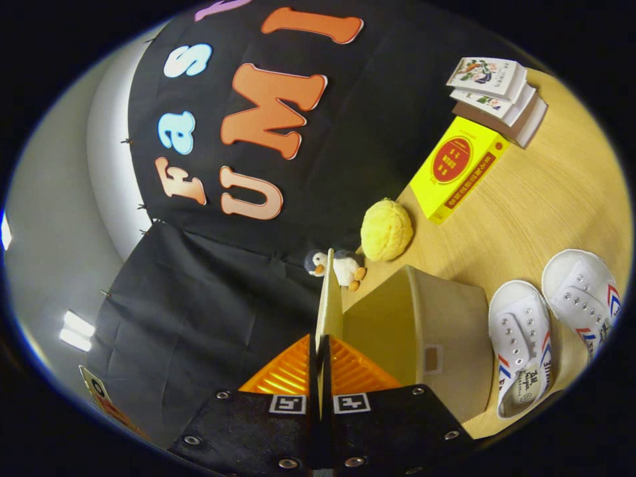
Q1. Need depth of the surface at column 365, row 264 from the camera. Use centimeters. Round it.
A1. Maybe 75 centimeters.

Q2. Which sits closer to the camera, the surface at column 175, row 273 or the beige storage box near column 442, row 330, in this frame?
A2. The closer one is the beige storage box near column 442, row 330.

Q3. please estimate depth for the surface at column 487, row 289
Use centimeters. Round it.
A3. Approximately 25 centimeters.

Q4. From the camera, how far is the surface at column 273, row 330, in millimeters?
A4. I'd estimate 981 millimeters.

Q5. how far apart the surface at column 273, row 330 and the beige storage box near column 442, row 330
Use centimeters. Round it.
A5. roughly 97 centimeters

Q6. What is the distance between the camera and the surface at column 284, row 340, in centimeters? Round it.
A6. Somewhere near 96 centimeters.

